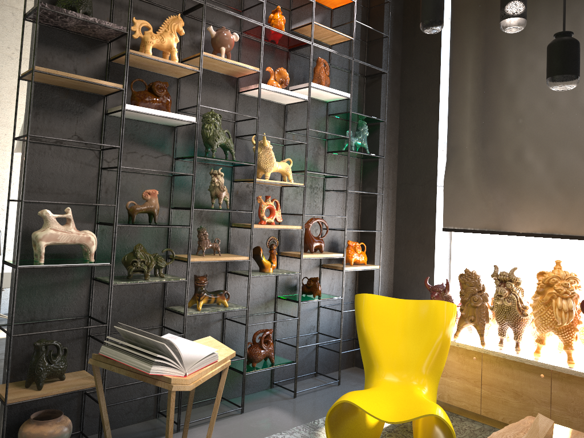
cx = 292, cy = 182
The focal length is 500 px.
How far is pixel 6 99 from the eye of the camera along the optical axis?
2.81 meters

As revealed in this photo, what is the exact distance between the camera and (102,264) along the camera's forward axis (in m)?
2.82

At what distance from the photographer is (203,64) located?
11.5 ft

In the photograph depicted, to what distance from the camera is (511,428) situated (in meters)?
2.68

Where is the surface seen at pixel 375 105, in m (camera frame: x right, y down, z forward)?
(0.79, -0.73, 4.77)

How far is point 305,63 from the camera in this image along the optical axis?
14.2 ft

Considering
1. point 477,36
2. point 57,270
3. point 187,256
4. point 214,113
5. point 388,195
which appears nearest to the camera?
point 57,270

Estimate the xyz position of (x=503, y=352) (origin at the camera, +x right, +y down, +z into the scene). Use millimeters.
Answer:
(1414, 1140, 3376)

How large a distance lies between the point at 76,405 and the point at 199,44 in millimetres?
2455

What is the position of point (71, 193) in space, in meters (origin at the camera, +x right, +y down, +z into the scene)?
(-1.30, 0.06, 2.98)

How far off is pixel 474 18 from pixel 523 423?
323 centimetres

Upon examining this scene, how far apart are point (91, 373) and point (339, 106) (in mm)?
2910

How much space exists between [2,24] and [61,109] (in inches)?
21.3

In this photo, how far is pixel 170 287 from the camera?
341 centimetres

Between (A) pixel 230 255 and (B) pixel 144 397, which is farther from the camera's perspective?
(A) pixel 230 255

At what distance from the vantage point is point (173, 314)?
3.42 m

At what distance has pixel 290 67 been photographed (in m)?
4.19

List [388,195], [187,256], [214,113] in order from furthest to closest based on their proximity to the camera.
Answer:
1. [388,195]
2. [214,113]
3. [187,256]

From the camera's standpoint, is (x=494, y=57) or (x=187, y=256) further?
(x=494, y=57)

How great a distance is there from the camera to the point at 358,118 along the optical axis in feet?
15.0

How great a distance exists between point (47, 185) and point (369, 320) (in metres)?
2.11

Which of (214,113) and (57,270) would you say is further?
(214,113)

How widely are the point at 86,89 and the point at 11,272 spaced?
112cm
